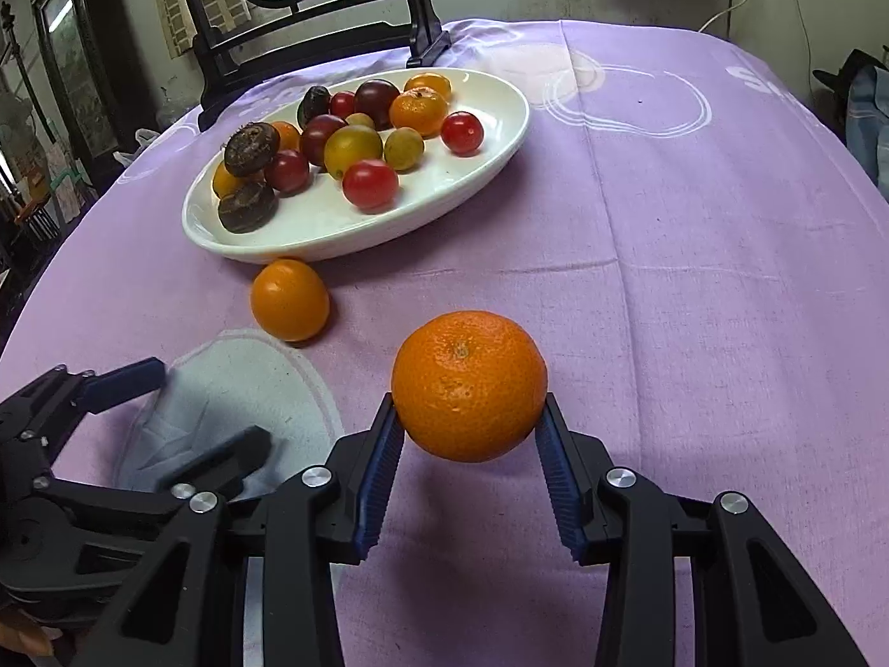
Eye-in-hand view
Q1. Compared with the white oval plate at pixel (314, 225), is the black stand at pixel (226, 79) closer to the camera or farther from it?
(A) closer
(B) farther
A1. (B)

Q2. From the camera's view, compared with the purple cloth at pixel (731, 311), is the black stand at pixel (226, 79) right or left?
(A) right
(B) left
A2. (B)

Q3. On the screen, to get to the yellow-orange tomato at pixel (420, 110), which vertical direction does the purple cloth at pixel (731, 311) need to take?
(A) up
(B) down
A3. (A)

Q4. To get to the purple cloth at pixel (731, 311), must the yellow-orange tomato at pixel (420, 110) move right or left in the picture?
(A) left
(B) right
A4. (B)

Q5. Is the purple cloth at pixel (731, 311) to the right of the red tomato at pixel (371, 182) or to the left of it, in the image?
(A) left
(B) right
A5. (B)

Q6. To reach the white oval plate at pixel (314, 225) in this image, which way should the yellow-orange tomato at pixel (420, 110) go vertically?
(A) up
(B) down
A6. (B)

Q7. to bring the black stand at pixel (226, 79) to the yellow-orange tomato at pixel (420, 110), closer to camera or farther from camera?
(A) farther
(B) closer
A7. (B)

